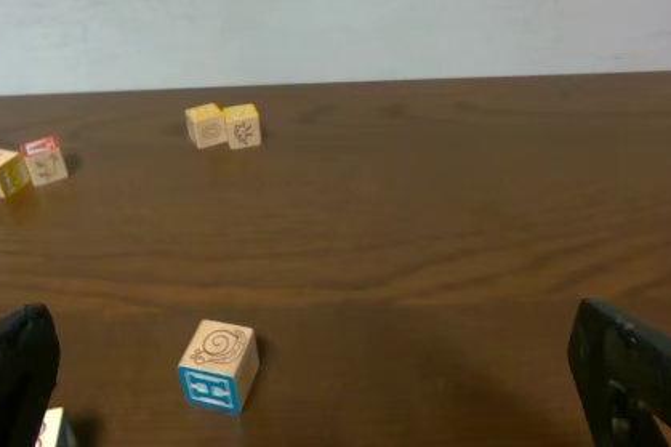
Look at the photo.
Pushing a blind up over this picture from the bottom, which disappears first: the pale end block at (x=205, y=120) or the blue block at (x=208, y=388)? the blue block
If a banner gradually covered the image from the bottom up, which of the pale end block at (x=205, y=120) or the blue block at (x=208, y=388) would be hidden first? the blue block
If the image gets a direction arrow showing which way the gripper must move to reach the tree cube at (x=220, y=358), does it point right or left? left
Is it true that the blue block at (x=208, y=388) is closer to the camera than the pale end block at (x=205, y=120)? yes
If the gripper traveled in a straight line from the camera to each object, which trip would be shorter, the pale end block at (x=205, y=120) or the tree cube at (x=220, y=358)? the tree cube
